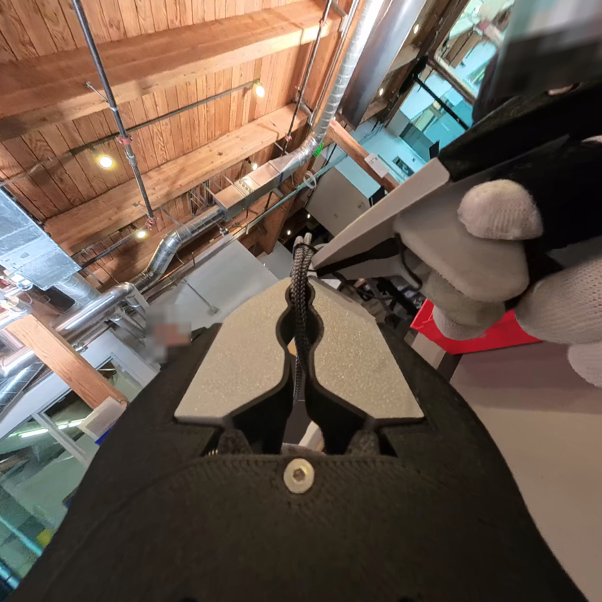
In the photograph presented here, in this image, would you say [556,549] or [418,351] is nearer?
[556,549]

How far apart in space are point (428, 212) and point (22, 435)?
5257 mm

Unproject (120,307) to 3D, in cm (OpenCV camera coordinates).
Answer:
(-214.9, 7.3, 301.4)

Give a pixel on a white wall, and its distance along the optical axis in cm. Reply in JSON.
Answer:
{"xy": [224, 277], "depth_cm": 490.2}

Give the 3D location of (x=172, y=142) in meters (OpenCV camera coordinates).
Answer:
(-1.543, -1.900, 3.027)

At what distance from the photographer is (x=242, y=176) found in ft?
15.687

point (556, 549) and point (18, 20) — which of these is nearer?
point (556, 549)

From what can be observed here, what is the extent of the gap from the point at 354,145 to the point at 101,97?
361.8cm

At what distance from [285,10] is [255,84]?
0.781 m

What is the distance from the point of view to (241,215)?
4.648 meters

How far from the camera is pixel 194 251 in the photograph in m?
4.135

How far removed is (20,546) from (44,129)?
5683 millimetres

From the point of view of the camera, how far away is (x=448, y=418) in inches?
2.47

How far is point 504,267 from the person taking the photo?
0.284 ft

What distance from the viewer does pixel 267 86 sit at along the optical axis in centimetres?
356.4

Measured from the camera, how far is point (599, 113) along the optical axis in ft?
0.268

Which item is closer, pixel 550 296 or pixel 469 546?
pixel 469 546

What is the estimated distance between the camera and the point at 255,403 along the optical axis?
6.6cm
